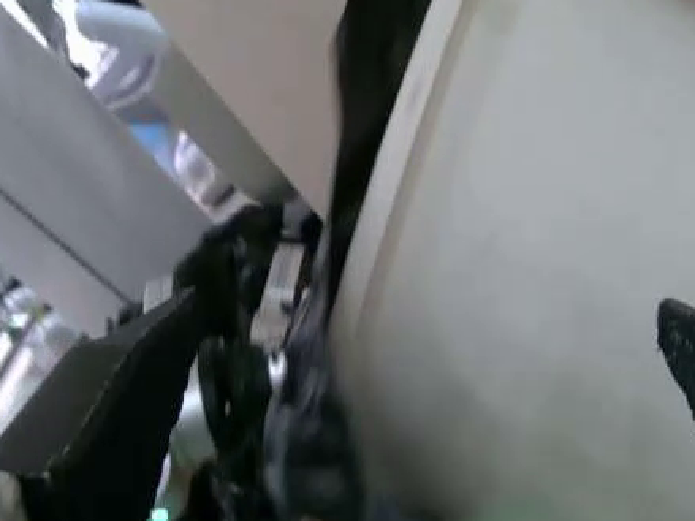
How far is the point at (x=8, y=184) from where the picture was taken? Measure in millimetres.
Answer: 1225 millimetres or so.
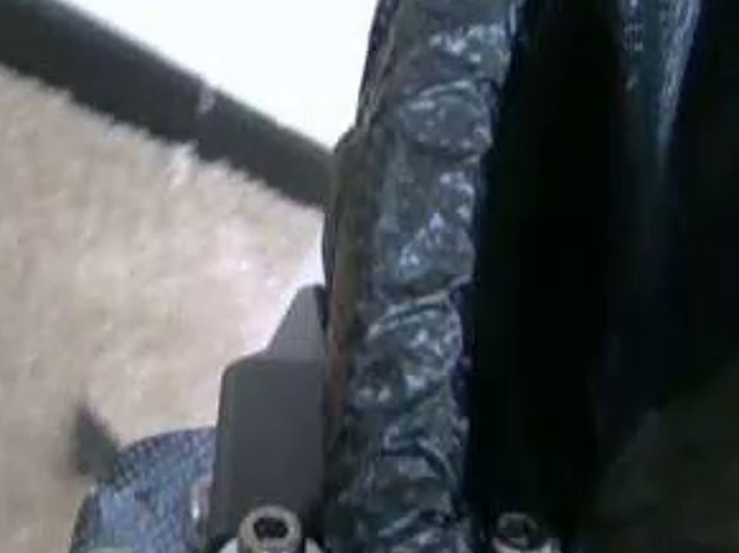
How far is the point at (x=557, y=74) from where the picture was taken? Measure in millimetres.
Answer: 120 millimetres or so.
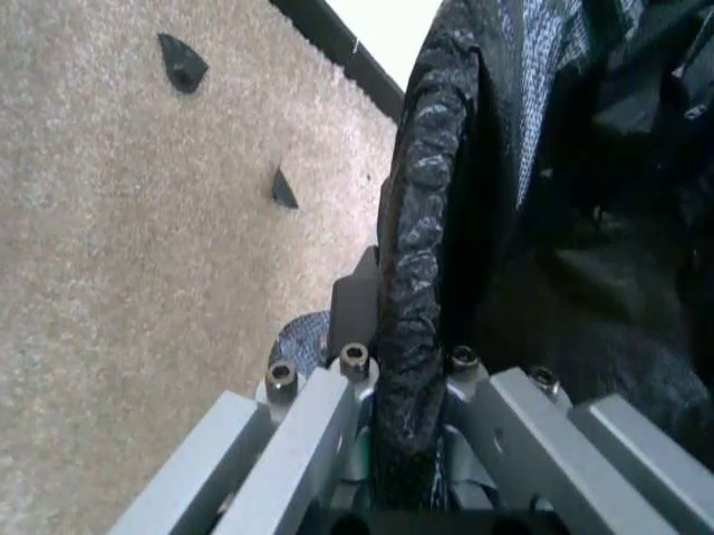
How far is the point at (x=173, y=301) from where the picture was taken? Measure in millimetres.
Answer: 338 millimetres or so.
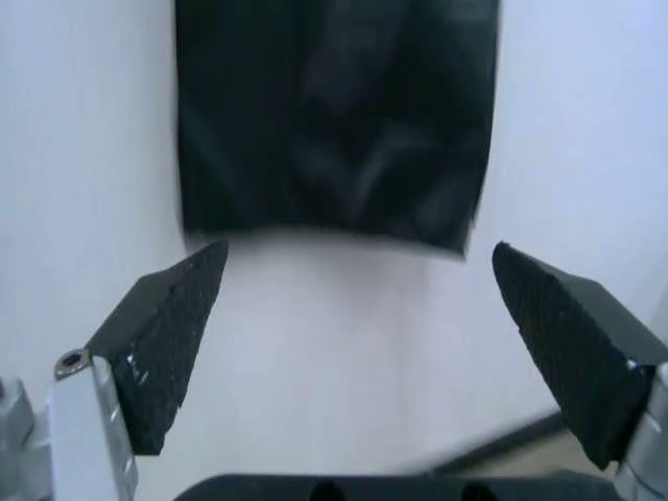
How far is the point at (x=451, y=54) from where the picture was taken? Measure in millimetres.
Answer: 316 millimetres or so.
